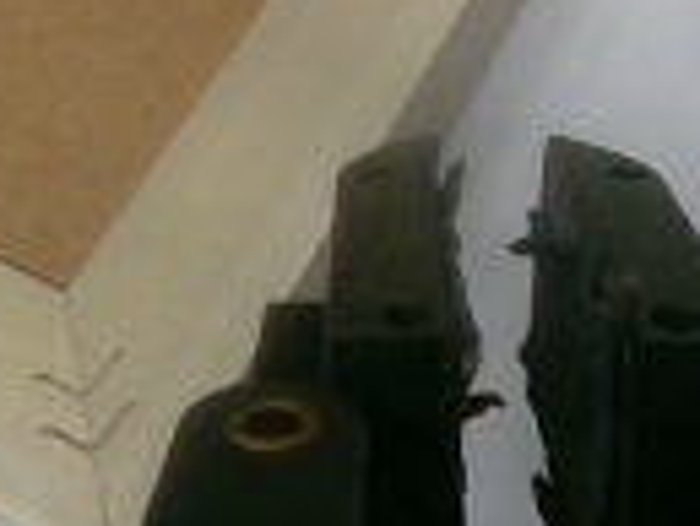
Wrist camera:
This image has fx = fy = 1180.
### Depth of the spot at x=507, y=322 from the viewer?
12.9 cm.

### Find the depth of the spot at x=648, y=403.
7.4 cm.

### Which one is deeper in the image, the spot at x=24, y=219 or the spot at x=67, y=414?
The spot at x=24, y=219.

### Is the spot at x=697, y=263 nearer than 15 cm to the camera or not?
Yes.

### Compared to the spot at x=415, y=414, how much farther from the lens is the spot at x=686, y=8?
8.0 cm.

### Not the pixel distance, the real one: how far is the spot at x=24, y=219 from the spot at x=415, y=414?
6.4 cm.

